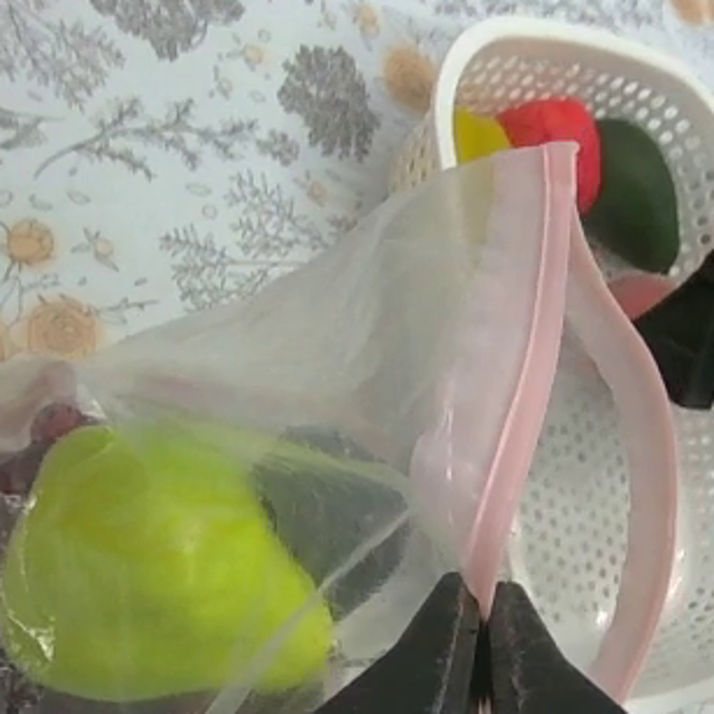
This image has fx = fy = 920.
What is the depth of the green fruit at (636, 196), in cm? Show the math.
Actual span ≈ 7.4 cm
Edge pixels: (627, 261), (646, 134)
Apparent span = √((646 − 627)² + (261 − 134)²) = 128 px
Distance = focal length × actual span ÷ apparent span = 920 × 7.4 ÷ 128 = 53.2 cm
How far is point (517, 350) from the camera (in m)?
0.151
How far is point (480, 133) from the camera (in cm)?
47.2
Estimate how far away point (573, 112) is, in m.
0.497
